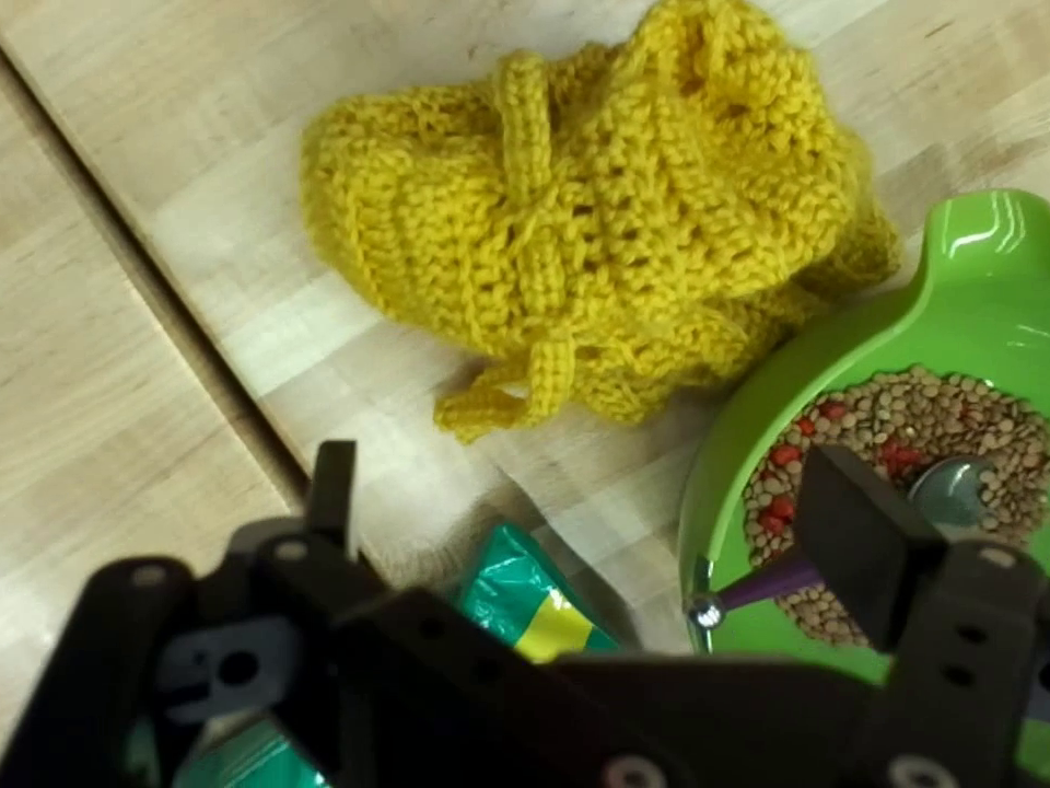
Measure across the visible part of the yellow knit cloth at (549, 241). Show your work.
Physical size ≈ 15.7 cm
Opposite edges: (366, 299), (862, 145)
Size in pixels = √((862 - 366)² + (299 - 145)²) = 519 px
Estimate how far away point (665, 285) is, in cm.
21.9
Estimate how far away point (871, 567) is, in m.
0.134
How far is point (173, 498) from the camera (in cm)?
32.3
